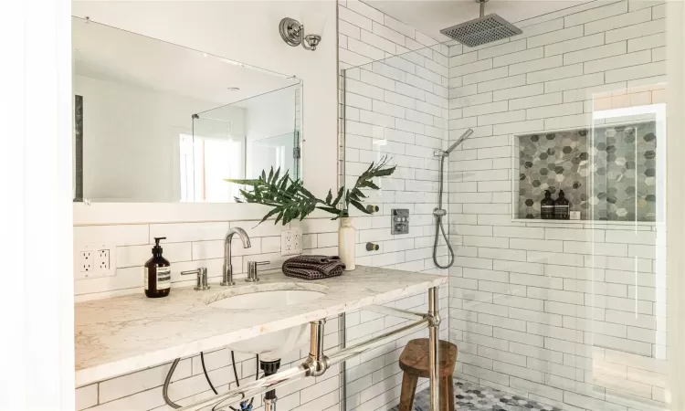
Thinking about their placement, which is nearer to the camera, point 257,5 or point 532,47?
point 257,5

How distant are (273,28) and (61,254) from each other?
1.62m

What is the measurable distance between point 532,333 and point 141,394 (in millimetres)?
1848

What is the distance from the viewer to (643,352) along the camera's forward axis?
1778 mm

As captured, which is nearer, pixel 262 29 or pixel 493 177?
pixel 262 29

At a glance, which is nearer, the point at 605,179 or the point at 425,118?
the point at 605,179

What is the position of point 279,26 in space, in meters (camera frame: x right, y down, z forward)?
(-0.29, -0.82, 1.87)

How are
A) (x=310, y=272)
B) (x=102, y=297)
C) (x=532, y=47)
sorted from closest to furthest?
(x=102, y=297) → (x=310, y=272) → (x=532, y=47)

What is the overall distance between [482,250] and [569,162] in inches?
25.3

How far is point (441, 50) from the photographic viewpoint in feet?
7.98

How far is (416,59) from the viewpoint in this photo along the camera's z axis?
2461 mm

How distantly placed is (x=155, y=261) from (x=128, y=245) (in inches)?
5.6

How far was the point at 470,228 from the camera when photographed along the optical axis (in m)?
2.31

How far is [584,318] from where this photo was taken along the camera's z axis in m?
1.99

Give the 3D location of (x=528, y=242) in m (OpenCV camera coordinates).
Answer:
(0.97, 0.19, 2.15)

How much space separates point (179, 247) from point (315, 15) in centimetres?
131

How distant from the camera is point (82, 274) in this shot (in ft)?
4.15

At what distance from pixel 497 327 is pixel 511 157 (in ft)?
3.05

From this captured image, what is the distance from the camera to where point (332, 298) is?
4.29 ft

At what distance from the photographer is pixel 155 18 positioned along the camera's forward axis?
146cm

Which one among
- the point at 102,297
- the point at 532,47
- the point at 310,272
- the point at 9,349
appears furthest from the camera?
the point at 532,47

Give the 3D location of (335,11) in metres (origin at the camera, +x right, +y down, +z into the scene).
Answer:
(-0.04, -1.04, 2.19)

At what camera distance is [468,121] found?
2.34 m
